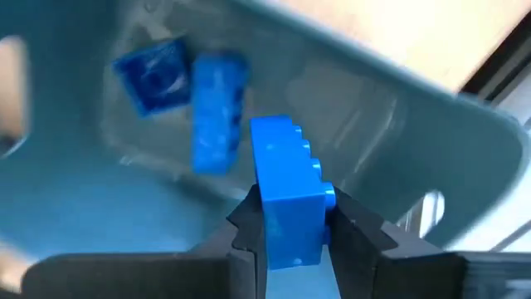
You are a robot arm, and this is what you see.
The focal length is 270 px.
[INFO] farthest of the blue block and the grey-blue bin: The grey-blue bin.
